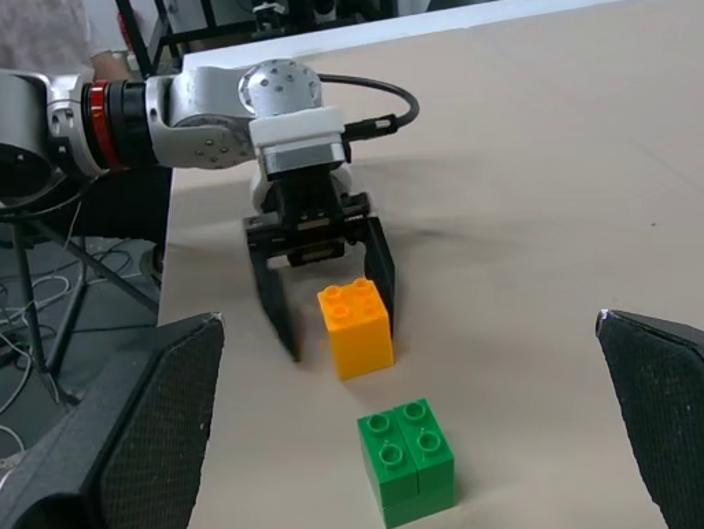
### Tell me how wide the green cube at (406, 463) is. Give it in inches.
roughly 1.2in

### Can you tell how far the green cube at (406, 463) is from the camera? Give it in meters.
roughly 0.200m

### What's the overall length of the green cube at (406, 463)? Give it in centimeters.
roughly 4.5cm

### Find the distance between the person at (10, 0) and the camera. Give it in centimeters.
roughly 93.1cm

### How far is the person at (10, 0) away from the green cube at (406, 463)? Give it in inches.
roughly 43.5in

